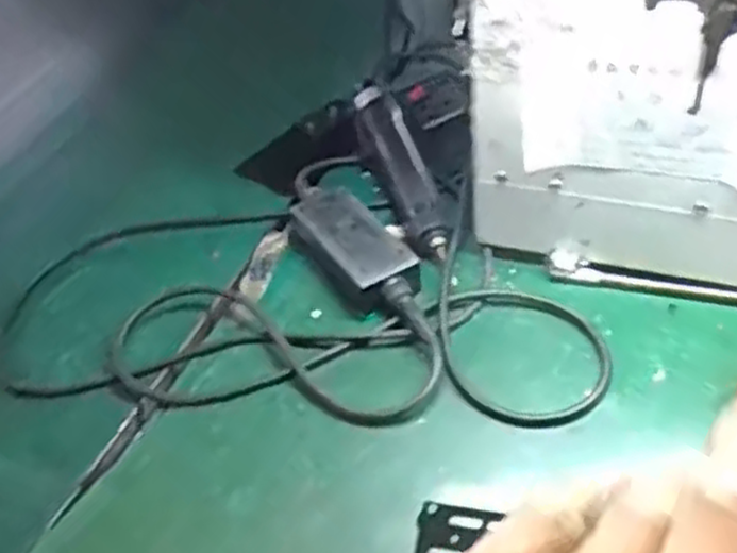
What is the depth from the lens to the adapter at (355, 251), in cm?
63.7
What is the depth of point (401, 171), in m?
0.672
